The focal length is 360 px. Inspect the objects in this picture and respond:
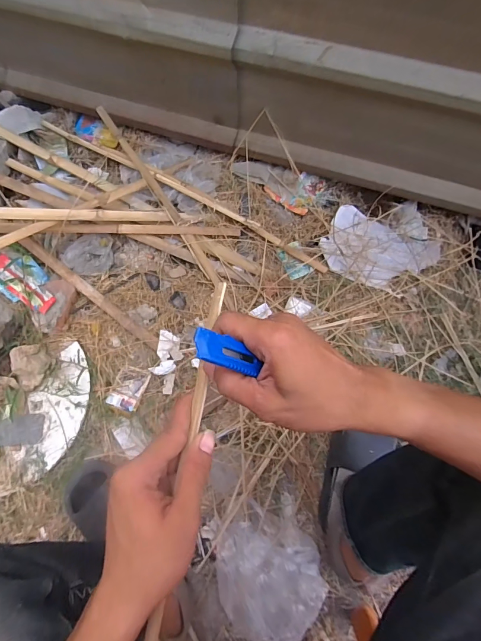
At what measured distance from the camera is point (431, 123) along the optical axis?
796mm

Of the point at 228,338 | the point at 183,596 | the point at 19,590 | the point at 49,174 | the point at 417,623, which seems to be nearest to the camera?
the point at 228,338

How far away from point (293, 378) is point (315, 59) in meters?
0.711

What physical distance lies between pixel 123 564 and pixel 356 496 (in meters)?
0.480

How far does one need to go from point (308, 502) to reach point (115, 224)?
30.12 inches

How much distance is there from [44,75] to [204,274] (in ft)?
2.466

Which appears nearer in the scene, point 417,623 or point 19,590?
point 19,590

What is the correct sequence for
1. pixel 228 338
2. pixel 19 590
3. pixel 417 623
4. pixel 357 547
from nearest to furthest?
pixel 228 338 < pixel 19 590 < pixel 417 623 < pixel 357 547

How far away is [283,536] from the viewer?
74.1 cm

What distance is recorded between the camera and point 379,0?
1.996 feet

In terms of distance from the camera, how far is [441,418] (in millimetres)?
265

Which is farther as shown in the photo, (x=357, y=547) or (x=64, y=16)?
(x=64, y=16)

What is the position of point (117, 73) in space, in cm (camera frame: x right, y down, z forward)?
(-32.0, -64.3, 85.3)

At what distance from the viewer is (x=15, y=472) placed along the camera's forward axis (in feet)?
2.414

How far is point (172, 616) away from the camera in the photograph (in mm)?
624

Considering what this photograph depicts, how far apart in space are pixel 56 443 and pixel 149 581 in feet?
1.996

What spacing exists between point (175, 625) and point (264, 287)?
2.125ft

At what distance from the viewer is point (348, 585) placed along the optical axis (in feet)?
2.375

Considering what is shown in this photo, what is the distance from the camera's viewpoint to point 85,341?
81.0 cm

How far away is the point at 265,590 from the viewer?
684 millimetres

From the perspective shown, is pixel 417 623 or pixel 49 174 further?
pixel 49 174

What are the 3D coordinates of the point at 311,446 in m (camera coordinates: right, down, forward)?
(0.148, 0.261, 0.789)

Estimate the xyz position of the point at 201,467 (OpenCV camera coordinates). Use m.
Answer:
(-0.031, 0.111, 0.284)
